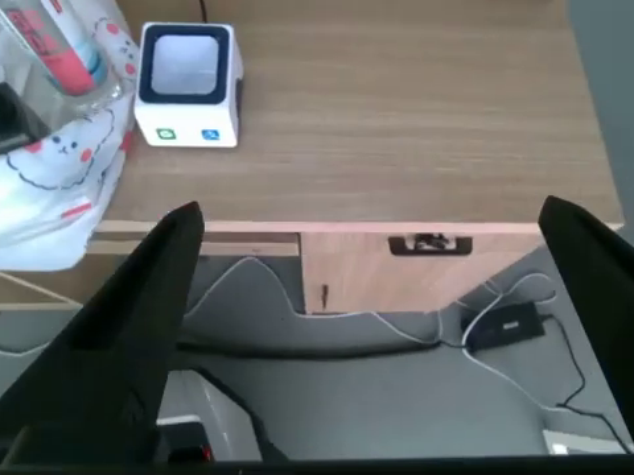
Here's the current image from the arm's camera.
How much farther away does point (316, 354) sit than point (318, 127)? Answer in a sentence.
Measured from the camera, point (316, 354) sits behind point (318, 127) by 61.3 cm.

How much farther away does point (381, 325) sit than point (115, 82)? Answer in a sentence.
Measured from the camera, point (381, 325) sits behind point (115, 82) by 70.0 cm.

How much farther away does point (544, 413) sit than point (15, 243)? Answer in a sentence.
Measured from the camera, point (544, 413) sits behind point (15, 243) by 67.0 cm.

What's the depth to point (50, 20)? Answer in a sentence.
In this image, the depth of point (50, 20) is roughly 36.2 cm.

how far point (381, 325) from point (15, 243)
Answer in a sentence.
The 3D distance between point (381, 325) and point (15, 243) comes to 88.8 cm.

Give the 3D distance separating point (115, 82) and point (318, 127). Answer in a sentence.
The 3D distance between point (115, 82) and point (318, 127) comes to 20.8 cm.

